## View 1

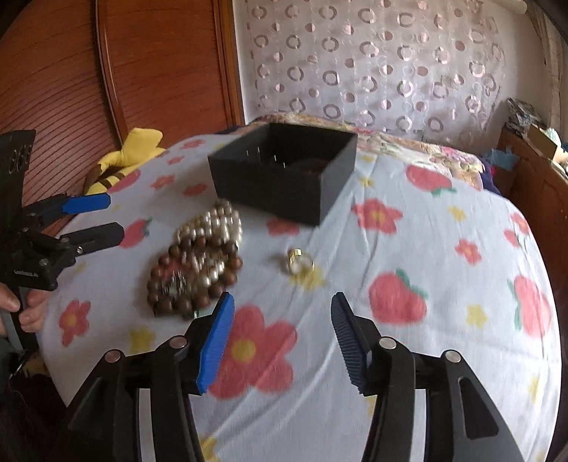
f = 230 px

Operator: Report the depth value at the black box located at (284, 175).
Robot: 195 millimeters
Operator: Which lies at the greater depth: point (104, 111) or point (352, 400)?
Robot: point (104, 111)
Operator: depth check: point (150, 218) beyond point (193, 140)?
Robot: no
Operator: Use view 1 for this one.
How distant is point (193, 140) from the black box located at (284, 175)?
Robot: 369 millimeters
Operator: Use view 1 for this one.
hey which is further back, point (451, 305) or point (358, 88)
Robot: point (358, 88)
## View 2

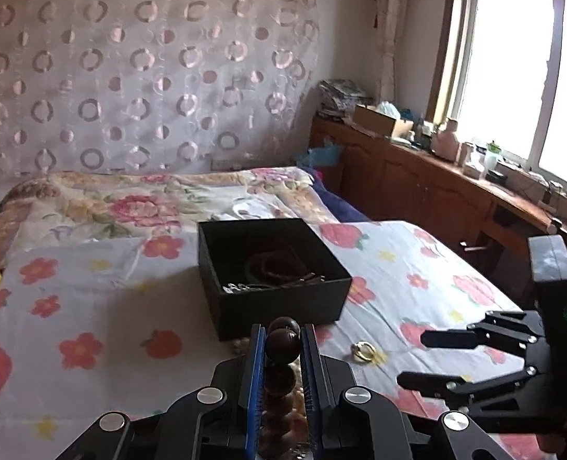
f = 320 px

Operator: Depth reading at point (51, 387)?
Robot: 186 millimeters
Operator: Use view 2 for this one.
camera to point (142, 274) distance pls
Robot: 338 millimeters
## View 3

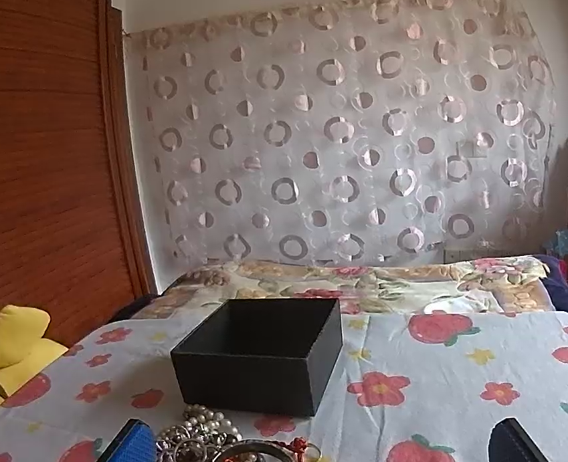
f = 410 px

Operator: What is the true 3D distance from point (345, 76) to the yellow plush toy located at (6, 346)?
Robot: 1959 millimeters
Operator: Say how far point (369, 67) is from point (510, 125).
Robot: 800 millimeters
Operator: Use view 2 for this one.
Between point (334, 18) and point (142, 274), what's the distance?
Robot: 2421 millimeters
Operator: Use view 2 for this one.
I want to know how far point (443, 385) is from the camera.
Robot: 191 millimeters
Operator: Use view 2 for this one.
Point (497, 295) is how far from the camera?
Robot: 412 millimeters
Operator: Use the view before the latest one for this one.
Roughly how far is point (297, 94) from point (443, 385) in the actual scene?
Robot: 2286 millimeters
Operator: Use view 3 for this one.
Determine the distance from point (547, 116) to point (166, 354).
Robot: 2225 millimeters
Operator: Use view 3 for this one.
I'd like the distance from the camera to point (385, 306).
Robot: 1168 millimeters
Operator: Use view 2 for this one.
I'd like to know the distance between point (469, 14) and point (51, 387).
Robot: 2574 millimeters
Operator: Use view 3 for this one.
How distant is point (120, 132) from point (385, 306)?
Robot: 1134 millimeters
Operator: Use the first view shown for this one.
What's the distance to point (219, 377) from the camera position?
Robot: 122 millimeters
